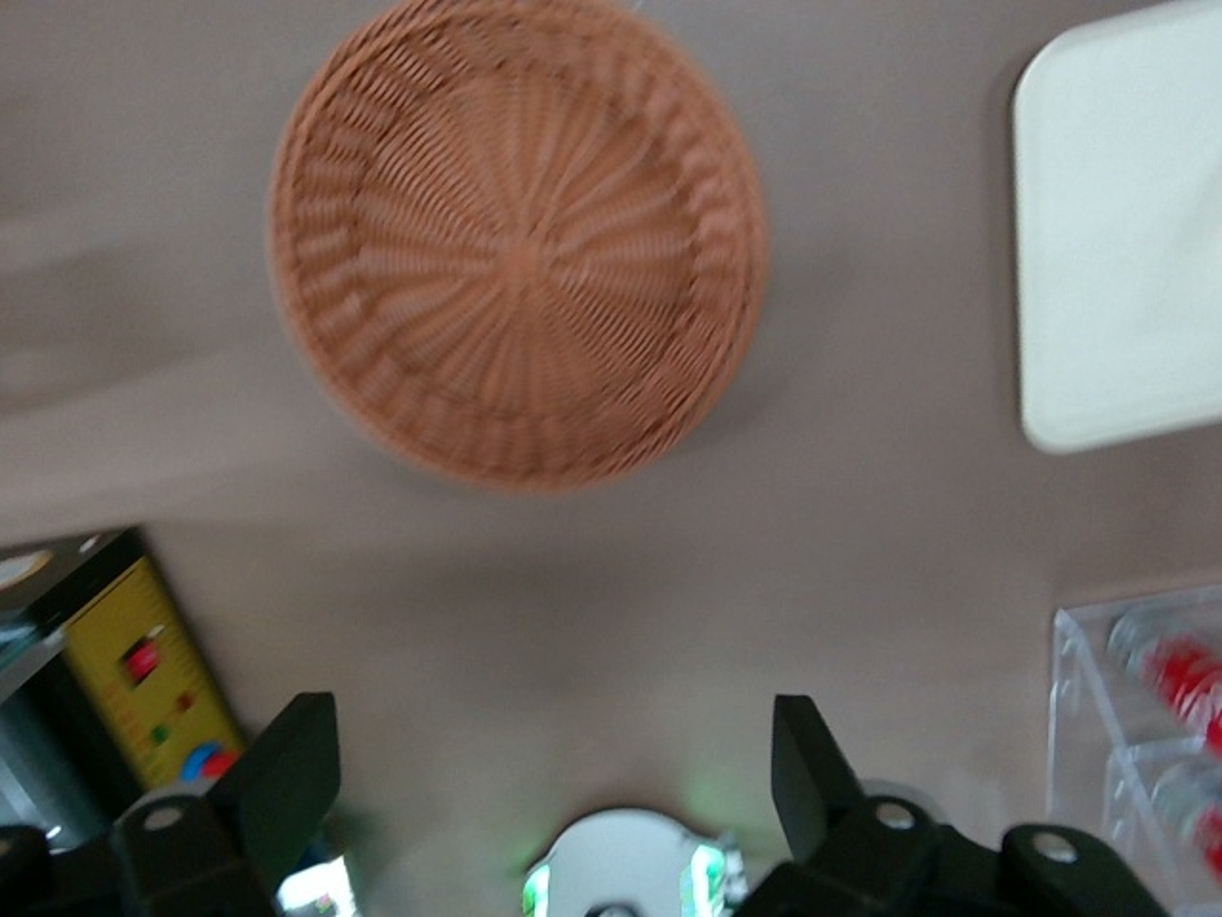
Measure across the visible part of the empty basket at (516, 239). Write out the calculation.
Physical size ≈ 28.8 cm
Edges: (272, 245), (766, 245)
Size in pixels = 766 - 272 = 494 px
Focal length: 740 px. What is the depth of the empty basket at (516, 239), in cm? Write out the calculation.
Distance = focal length · physical size / size in pixels = 740 · 28.8 / 494 = 43.1 cm
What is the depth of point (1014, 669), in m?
0.620
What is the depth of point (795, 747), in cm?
12.6
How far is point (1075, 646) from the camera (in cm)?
60.0
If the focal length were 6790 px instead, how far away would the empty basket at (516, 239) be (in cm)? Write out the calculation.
Distance = focal length · physical size / size in pixels = 6790 · 28.8 / 494 = 395.9 cm
